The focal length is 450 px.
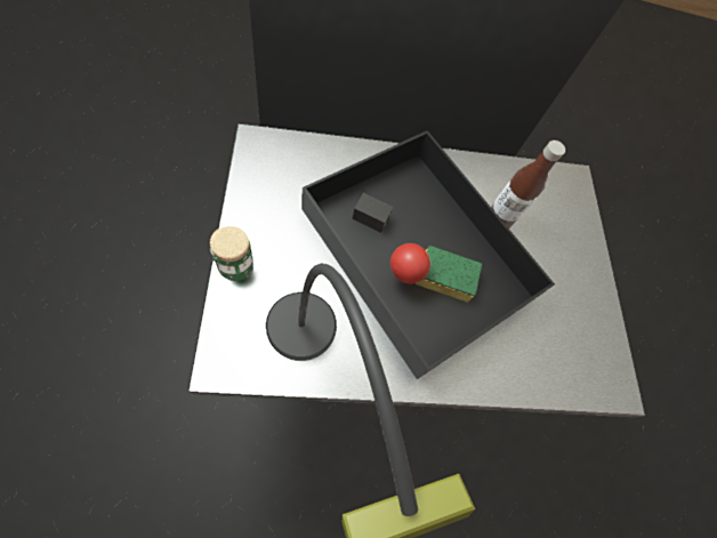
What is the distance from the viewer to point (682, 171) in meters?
2.245

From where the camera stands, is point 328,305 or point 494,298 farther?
point 494,298

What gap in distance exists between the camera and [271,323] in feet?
2.581

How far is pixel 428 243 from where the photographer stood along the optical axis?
2.999ft

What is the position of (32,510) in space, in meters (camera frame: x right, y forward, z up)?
(-0.946, 1.321, -0.699)

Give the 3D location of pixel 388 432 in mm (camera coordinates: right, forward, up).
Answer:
(21, 312, -112)

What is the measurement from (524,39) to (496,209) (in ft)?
1.616

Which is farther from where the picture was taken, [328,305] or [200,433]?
[200,433]

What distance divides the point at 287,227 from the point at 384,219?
0.190 metres

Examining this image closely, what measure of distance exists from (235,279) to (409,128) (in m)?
0.826

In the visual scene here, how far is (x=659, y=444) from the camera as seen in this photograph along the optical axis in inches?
65.09

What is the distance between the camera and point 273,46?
45.12 inches

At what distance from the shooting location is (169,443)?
4.724 ft

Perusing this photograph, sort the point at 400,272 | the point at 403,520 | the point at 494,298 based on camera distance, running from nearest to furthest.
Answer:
1. the point at 403,520
2. the point at 400,272
3. the point at 494,298

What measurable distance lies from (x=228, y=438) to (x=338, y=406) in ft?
1.212

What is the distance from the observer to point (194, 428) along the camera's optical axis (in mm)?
1467

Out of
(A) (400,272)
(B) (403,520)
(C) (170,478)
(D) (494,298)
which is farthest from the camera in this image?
(C) (170,478)

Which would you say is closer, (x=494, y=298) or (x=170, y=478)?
(x=494, y=298)

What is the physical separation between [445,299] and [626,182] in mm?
1775

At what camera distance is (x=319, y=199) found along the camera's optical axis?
910 millimetres

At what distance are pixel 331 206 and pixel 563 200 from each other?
20.51 inches

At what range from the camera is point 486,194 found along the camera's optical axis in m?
0.989

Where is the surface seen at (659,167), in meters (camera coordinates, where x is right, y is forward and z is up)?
(1.487, 2.237, 0.502)
